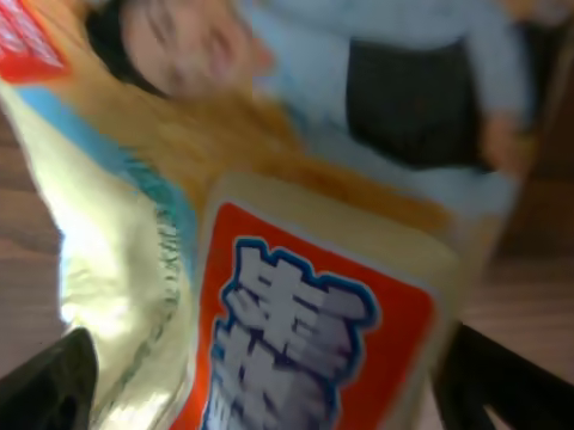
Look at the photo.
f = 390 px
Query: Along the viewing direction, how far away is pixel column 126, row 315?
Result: Approx. 117 millimeters.
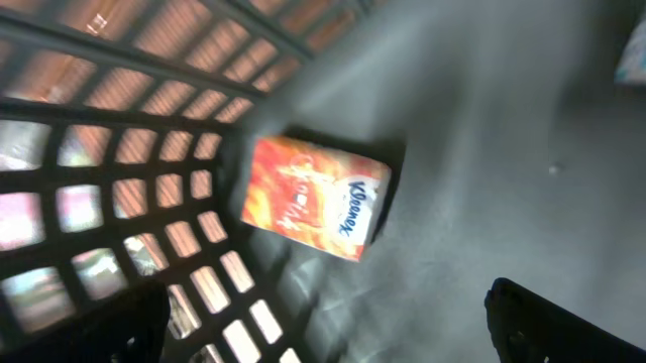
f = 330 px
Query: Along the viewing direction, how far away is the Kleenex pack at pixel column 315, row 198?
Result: Approx. 170 millimeters.
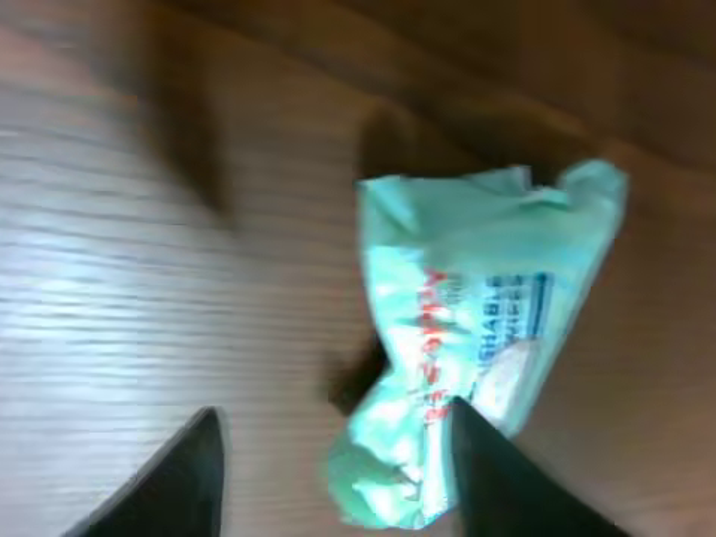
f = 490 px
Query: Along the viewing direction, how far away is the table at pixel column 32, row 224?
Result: Approx. 105 millimeters.
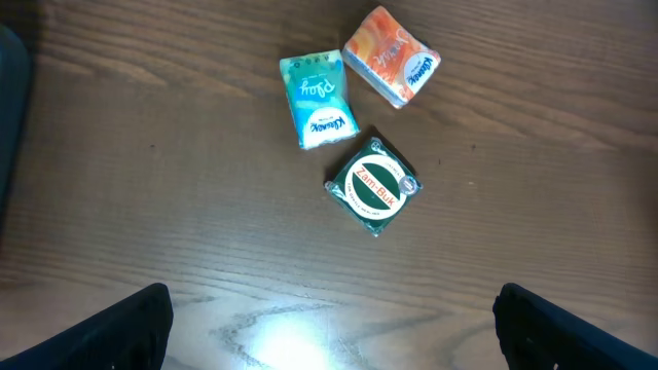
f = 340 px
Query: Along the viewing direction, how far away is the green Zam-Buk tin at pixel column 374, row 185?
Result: Approx. 290 millimeters.
